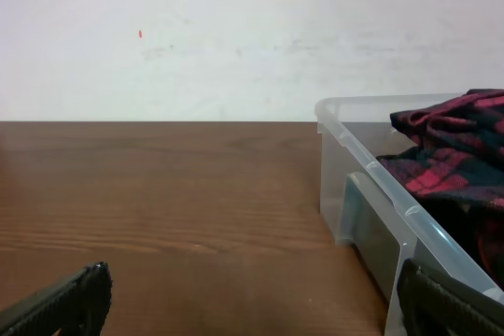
[INFO] finger-to-cloth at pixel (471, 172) gap: 220 mm
